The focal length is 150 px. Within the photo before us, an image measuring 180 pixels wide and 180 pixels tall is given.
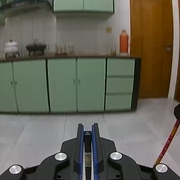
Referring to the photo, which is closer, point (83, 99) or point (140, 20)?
point (83, 99)

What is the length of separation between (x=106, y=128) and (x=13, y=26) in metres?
2.084

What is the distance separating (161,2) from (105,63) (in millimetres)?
1701

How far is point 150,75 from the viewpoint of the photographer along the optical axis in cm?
245.4

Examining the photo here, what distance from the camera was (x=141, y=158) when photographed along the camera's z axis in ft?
3.722

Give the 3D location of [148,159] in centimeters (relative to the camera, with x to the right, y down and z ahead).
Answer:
(51.3, 60.3, 110.8)

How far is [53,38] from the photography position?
2117 mm

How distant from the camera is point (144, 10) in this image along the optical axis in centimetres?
210.9

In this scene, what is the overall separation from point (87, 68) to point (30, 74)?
0.713 m

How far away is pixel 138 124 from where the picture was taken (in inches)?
66.40

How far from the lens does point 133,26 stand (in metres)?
2.180

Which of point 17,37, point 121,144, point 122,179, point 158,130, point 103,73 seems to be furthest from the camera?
point 17,37

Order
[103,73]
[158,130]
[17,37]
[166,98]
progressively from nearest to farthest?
[158,130], [103,73], [17,37], [166,98]

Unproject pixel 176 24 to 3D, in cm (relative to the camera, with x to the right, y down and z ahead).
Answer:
(159.3, -120.3, 215.6)

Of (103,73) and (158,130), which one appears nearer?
(158,130)

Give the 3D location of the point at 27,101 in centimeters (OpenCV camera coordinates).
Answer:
(-83.3, 15.4, 183.2)

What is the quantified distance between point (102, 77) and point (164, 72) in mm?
1404

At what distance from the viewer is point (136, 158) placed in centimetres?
113.9

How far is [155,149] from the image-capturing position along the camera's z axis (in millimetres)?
1225

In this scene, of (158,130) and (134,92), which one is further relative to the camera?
(134,92)

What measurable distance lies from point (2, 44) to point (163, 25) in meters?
2.810

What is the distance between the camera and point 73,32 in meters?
2.126

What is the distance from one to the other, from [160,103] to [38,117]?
196.7cm
